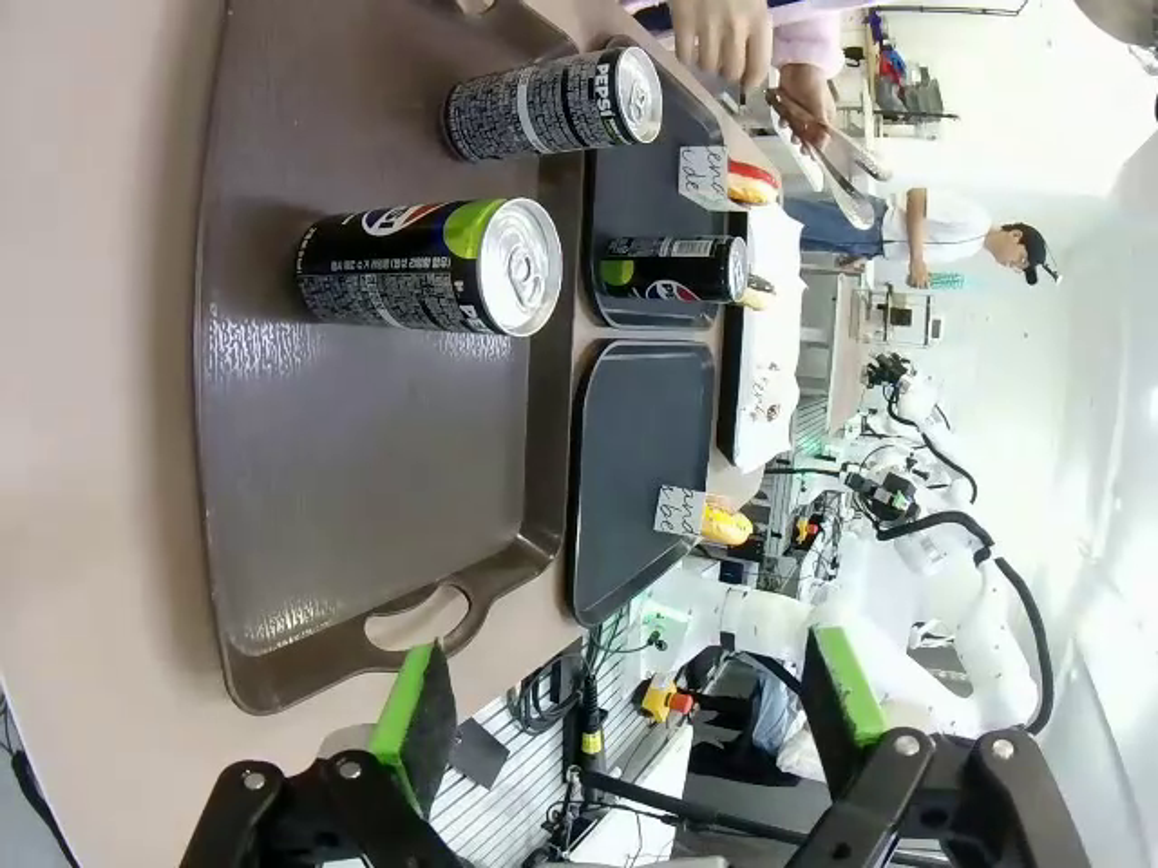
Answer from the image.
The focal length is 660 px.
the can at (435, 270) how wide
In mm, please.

About 48 mm

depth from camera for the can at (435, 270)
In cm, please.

About 22.4 cm

